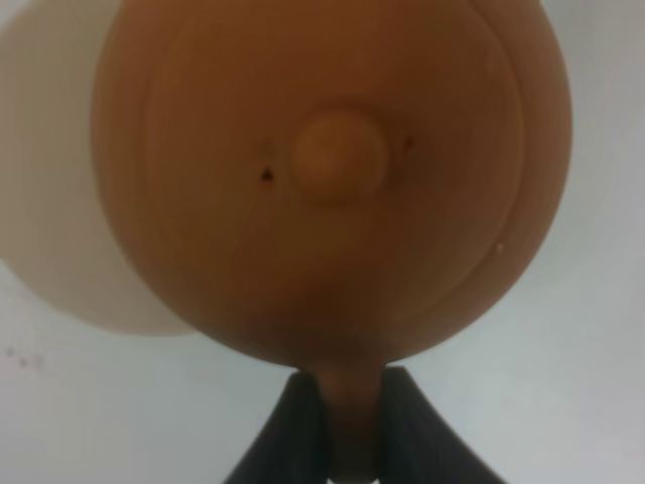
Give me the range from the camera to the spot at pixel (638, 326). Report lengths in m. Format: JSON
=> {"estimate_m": 0.194}
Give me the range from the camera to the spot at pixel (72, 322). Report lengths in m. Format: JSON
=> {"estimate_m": 0.195}
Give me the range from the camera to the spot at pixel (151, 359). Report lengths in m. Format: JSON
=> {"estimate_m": 0.198}
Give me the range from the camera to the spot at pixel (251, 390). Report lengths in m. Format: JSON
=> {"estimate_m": 0.200}
